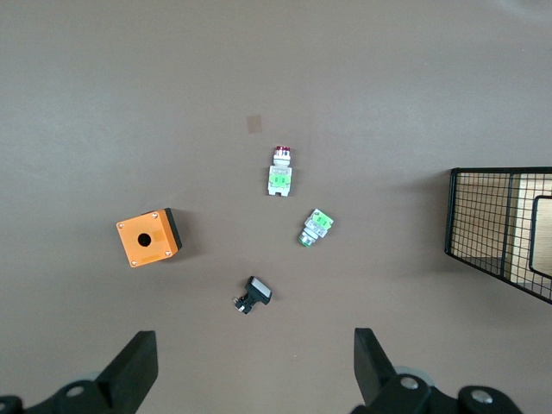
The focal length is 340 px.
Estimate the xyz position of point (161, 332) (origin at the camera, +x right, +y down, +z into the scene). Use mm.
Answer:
(-219, 228, 622)

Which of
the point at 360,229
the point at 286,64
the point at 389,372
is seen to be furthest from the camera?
the point at 360,229

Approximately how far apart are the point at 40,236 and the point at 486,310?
835 millimetres

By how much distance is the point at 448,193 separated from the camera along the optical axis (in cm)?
59.9

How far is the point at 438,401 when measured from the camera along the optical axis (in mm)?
101

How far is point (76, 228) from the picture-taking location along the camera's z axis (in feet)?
1.948

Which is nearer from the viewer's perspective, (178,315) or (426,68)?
(426,68)

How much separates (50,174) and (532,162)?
856 millimetres

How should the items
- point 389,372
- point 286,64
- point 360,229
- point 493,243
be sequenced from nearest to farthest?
1. point 389,372
2. point 493,243
3. point 286,64
4. point 360,229

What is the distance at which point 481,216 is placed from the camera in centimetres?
51.4

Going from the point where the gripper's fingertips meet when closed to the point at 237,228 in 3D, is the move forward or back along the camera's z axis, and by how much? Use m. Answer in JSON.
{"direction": "forward", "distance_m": 0.435}

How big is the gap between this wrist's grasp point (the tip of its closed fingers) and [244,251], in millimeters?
444

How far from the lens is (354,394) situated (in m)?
0.646

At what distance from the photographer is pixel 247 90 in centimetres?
56.9

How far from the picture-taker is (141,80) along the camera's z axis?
563 millimetres

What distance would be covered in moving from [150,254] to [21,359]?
14.08 inches

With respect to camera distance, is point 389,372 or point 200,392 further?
point 200,392

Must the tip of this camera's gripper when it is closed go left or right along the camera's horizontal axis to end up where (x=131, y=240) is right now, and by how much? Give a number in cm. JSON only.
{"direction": "left", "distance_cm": 22.5}

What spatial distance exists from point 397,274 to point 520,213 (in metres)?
0.237

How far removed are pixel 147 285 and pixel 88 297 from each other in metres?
0.114

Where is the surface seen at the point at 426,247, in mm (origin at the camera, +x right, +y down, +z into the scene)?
(271, 67, 611)

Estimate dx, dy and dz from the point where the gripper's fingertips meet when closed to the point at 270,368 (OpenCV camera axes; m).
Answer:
(-0.006, 0.239, 0.471)

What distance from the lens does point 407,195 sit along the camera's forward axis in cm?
59.8

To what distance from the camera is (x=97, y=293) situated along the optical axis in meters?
0.610

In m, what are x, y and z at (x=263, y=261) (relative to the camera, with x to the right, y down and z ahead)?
(-0.028, 0.093, 0.608)

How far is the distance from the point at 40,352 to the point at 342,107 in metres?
0.714

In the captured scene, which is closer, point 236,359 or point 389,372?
point 389,372
